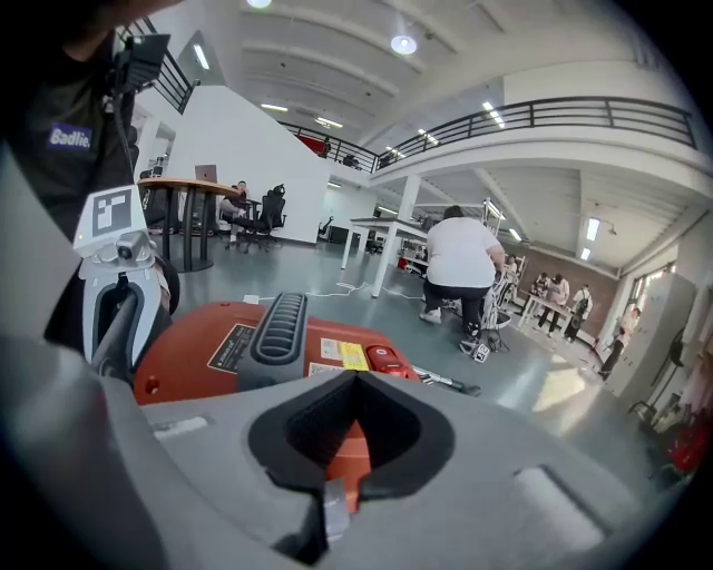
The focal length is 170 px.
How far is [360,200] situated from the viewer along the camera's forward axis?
21.130ft

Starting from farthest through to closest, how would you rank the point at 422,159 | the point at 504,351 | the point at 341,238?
the point at 341,238
the point at 422,159
the point at 504,351

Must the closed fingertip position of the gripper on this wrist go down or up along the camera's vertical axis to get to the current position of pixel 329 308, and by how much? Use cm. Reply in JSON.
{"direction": "down", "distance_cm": 10.8}

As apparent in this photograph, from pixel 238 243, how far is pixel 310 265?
1.494 metres

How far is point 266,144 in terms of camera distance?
8.980 ft

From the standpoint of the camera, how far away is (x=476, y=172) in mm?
2410

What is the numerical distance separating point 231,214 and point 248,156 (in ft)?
4.693

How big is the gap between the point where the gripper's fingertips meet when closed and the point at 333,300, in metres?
1.222

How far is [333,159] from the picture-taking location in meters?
4.808

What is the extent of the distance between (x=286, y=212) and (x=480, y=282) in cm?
400.7

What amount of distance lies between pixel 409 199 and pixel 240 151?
398.6 cm

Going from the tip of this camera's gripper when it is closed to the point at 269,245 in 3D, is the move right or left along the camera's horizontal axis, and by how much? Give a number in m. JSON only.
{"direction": "left", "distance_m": 1.767}

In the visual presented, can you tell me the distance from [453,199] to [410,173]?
1965 mm

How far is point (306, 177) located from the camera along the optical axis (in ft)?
11.377

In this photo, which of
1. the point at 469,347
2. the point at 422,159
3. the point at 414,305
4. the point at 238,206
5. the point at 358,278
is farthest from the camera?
the point at 422,159

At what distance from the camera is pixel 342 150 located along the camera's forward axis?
16.192ft

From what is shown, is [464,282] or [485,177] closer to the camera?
[464,282]

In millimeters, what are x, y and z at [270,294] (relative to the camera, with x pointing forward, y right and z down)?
(1139, -645, 64)

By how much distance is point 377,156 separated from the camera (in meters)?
5.031

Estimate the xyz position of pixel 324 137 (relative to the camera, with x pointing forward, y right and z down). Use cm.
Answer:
(457.1, -116.3, -506.5)

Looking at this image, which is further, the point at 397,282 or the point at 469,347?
the point at 397,282

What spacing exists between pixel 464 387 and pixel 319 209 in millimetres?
4299

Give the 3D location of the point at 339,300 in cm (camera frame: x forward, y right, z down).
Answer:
(133.7, -15.8, 11.5)

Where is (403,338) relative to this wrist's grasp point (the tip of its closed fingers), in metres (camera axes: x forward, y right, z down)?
(0.875, 0.281, 0.273)

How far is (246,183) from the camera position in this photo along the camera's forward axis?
9.573ft

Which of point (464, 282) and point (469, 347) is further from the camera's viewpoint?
point (464, 282)

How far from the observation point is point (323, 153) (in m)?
4.577
